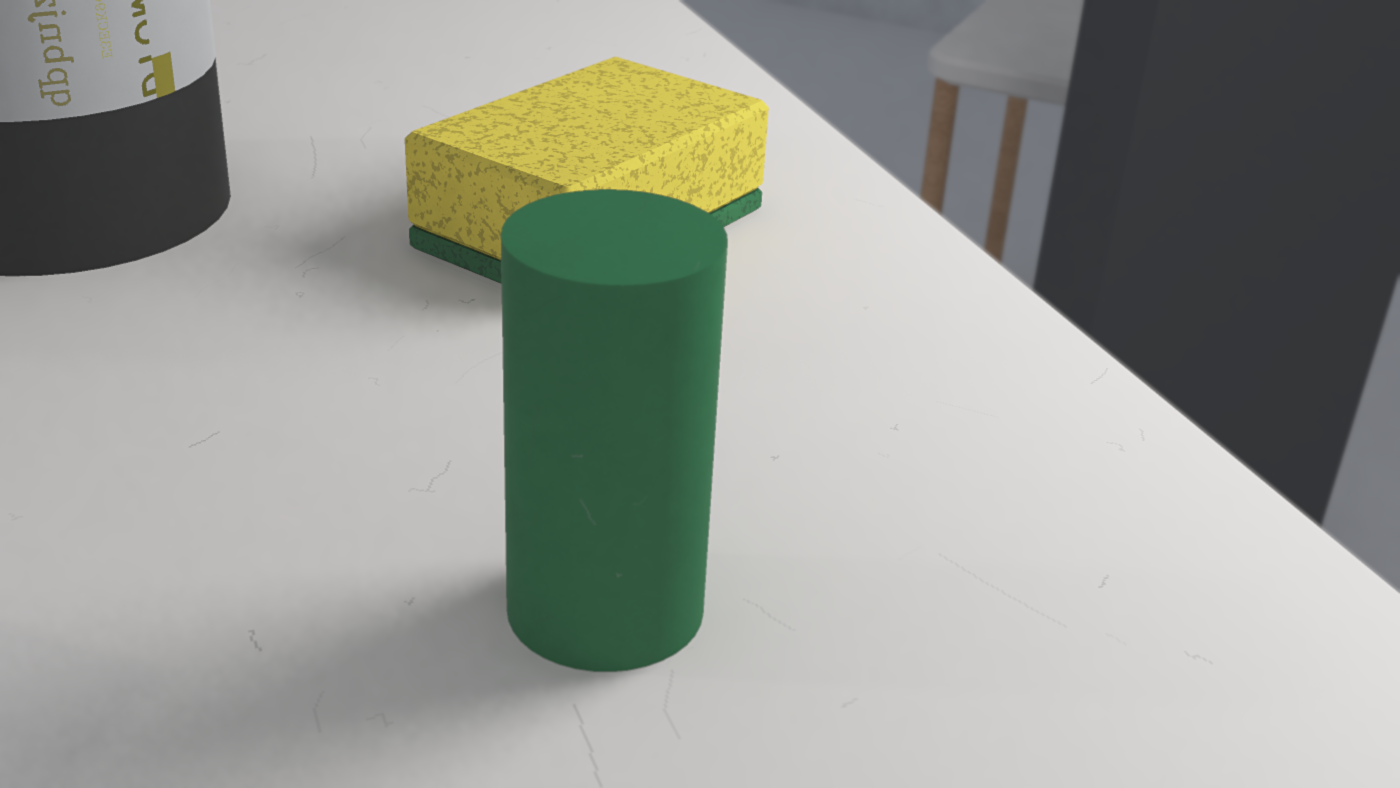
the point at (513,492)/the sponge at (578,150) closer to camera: the point at (513,492)
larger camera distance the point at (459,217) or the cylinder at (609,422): the point at (459,217)
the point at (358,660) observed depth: 27 cm
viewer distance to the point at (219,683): 26 cm
